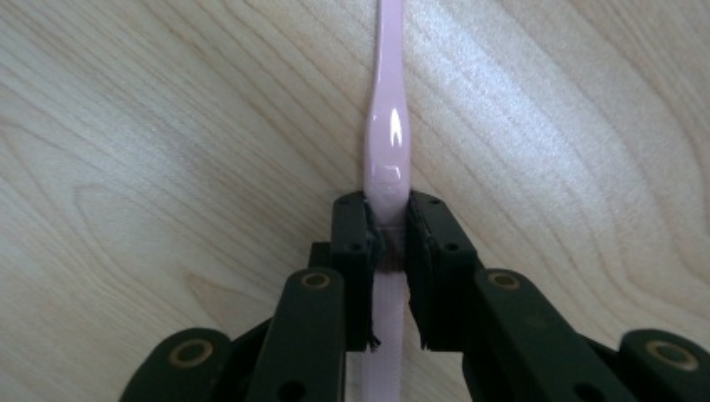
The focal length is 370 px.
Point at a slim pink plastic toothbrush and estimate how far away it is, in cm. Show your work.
Position in the image: (385, 143)
Edge pixels: (366, 200), (408, 201)
Apparent span = sqrt((408 - 366)^2 + (201 - 200)^2) = 42 px
True span: about 1.0 cm
Depth = focal length * true span / apparent span = 370 * 1.0 / 42 = 8.8 cm
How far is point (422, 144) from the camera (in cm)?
10.3
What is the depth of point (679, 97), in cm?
9.8
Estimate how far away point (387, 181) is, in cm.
8.6
